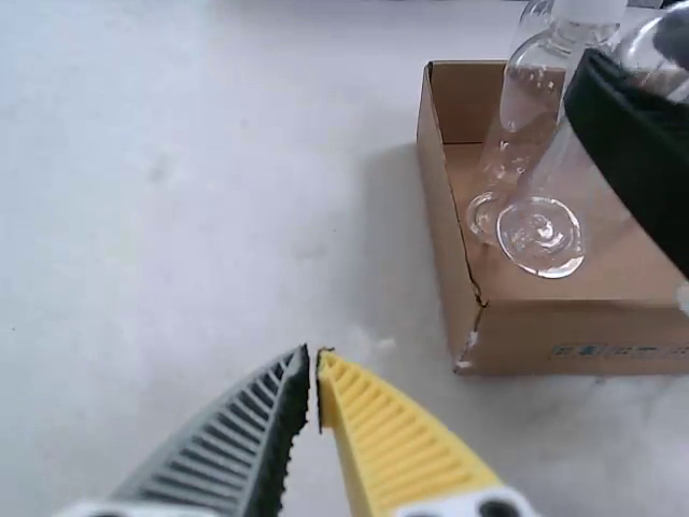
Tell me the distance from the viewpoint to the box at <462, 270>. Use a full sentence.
The z-distance from the camera to the box at <462, 270> is 18.4cm.
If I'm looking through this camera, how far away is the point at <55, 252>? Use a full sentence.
The depth of the point at <55, 252> is 24.1cm.
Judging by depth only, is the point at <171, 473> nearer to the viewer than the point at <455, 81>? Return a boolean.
true
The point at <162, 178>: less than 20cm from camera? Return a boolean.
false
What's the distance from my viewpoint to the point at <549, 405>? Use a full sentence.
The camera is separated from the point at <549, 405> by 19.4cm.
